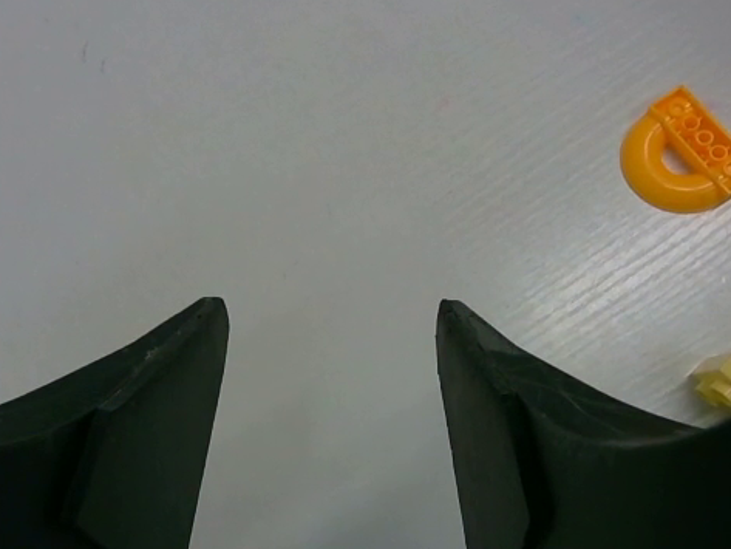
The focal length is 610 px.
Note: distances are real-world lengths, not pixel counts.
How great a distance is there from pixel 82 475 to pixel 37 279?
0.267 m

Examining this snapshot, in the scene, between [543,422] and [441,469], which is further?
[441,469]

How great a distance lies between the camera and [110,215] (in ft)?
0.998

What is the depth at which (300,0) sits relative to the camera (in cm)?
30.8

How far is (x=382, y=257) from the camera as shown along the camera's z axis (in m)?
0.268

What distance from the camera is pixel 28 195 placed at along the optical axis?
31.8 centimetres

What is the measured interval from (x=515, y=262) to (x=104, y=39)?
0.846 feet

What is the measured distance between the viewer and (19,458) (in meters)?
0.061

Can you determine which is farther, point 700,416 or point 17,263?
point 17,263

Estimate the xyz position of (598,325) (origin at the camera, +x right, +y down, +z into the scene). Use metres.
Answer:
(0.093, 0.020, 0.243)

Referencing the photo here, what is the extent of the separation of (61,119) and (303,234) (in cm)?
16.2

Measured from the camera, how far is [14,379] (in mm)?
295

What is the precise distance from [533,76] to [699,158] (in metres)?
0.078

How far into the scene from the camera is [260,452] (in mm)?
261

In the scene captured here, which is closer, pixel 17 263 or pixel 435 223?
pixel 435 223

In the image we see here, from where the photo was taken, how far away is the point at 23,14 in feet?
1.145

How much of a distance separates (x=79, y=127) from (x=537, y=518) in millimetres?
325

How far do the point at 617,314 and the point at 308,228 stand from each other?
137mm

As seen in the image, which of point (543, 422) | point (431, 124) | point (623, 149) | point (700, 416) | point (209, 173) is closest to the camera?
point (543, 422)

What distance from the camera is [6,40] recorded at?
34.7cm

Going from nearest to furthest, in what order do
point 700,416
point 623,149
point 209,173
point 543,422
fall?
point 543,422, point 700,416, point 623,149, point 209,173

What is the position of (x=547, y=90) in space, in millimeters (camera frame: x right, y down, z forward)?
(82, -83, 268)

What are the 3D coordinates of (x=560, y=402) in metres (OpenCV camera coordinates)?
(0.027, 0.017, 0.084)
